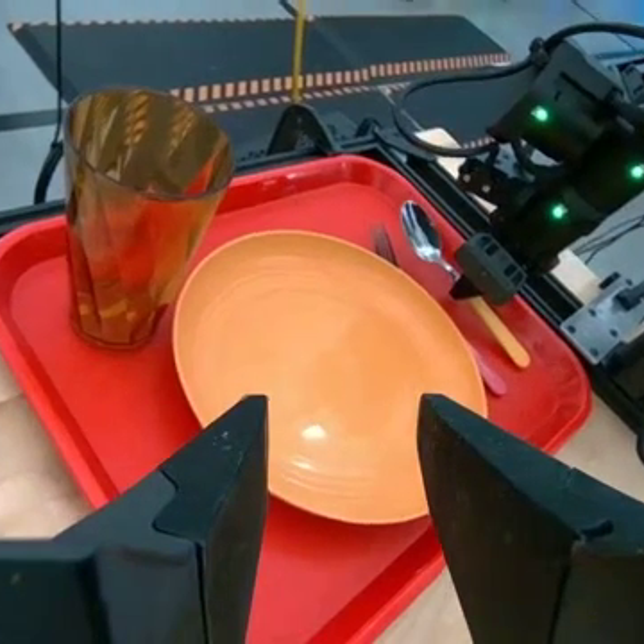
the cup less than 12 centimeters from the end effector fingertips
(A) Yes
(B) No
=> B
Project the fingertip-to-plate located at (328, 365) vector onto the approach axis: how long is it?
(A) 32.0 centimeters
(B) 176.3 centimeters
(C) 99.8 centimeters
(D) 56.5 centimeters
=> A
